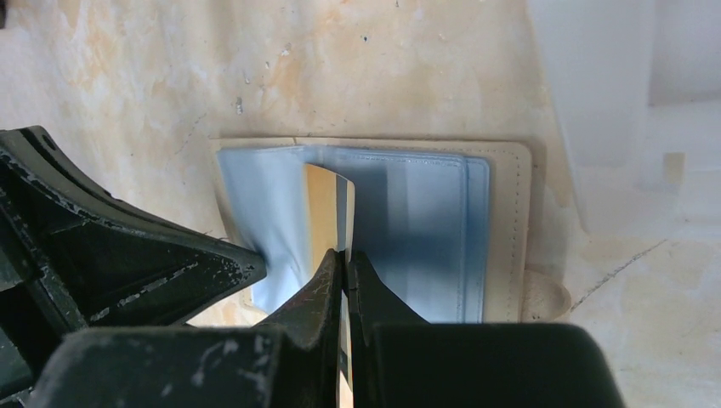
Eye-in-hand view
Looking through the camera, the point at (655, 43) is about 3.5 in away.
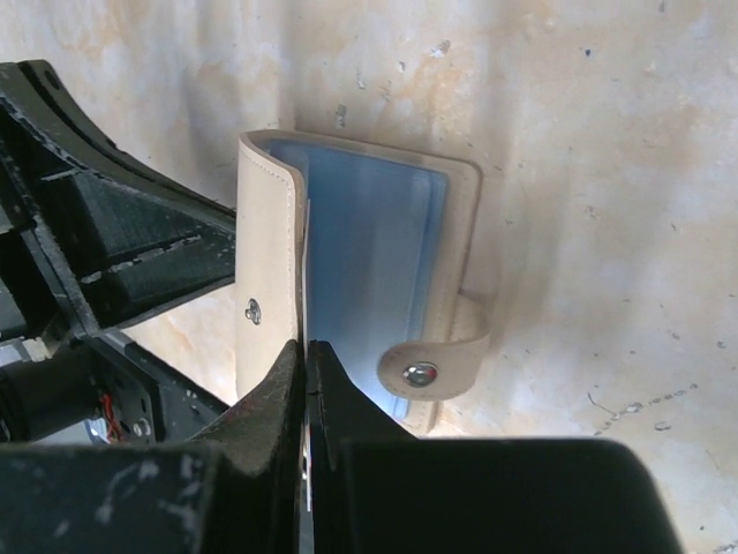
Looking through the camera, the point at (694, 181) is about 4.9 in away.
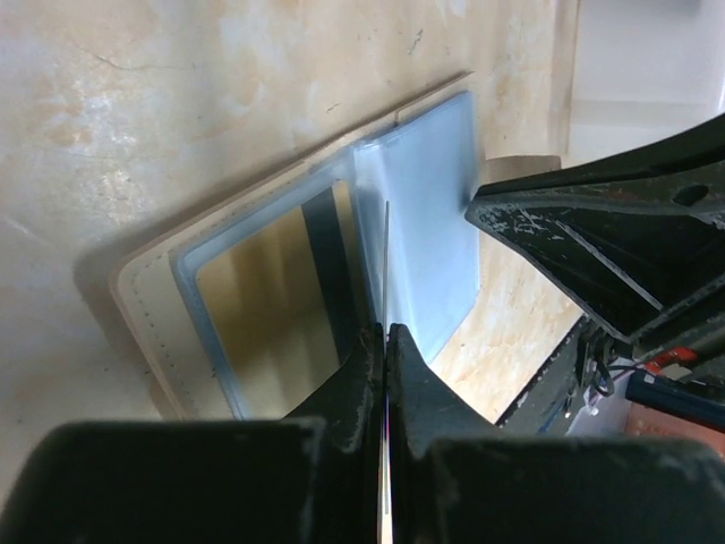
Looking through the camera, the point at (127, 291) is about 4.1 in away.
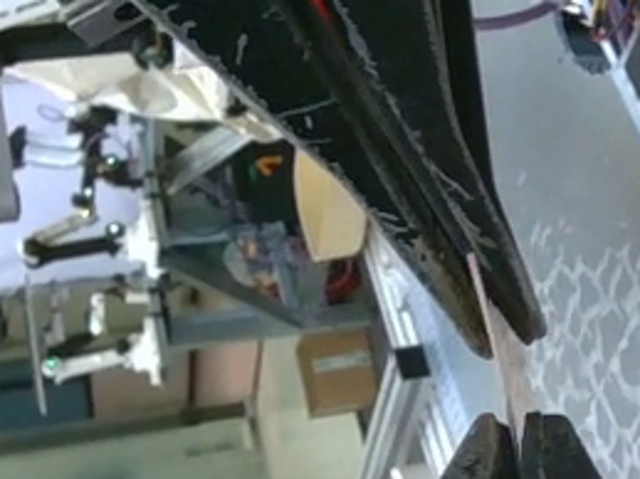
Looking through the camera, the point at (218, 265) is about 156.0 in away.
